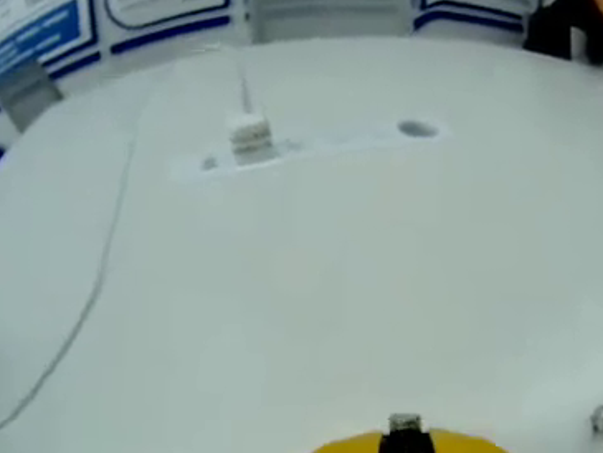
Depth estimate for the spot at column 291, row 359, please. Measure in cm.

The z-distance from the camera to the spot at column 291, row 359 is 16.5 centimetres.

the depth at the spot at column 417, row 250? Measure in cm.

From where the picture was taken, the spot at column 417, row 250 is about 21.3 centimetres away.

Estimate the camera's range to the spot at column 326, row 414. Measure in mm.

The spot at column 326, row 414 sits 142 millimetres from the camera.

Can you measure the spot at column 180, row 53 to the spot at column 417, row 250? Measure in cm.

The Euclidean distance from the spot at column 180, row 53 to the spot at column 417, row 250 measures 195.6 centimetres.

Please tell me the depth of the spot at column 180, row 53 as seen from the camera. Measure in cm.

The range from the camera to the spot at column 180, row 53 is 171.5 centimetres.

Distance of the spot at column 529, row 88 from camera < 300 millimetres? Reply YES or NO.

NO

